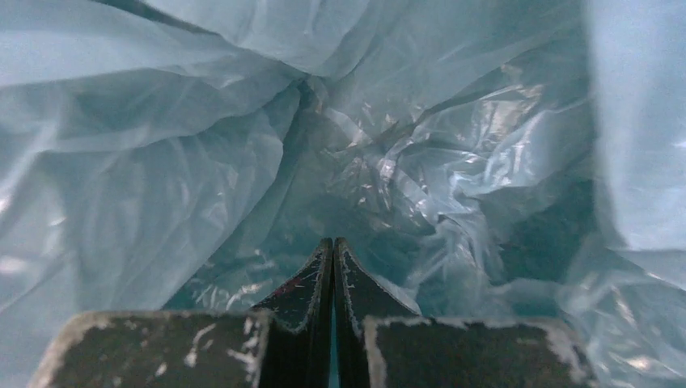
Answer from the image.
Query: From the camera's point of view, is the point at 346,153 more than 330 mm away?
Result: no
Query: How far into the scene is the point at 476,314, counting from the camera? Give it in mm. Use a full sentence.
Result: The camera is separated from the point at 476,314 by 143 mm.
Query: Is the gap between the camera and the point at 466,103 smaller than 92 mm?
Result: no
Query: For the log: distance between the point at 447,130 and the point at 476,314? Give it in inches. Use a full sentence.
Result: In the real scene, the point at 447,130 and the point at 476,314 are separated by 3.0 in, point to point.
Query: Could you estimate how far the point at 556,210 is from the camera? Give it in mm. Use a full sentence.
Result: From where the picture was taken, the point at 556,210 is about 139 mm away.
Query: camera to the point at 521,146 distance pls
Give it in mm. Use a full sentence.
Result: The point at 521,146 is at a depth of 139 mm.
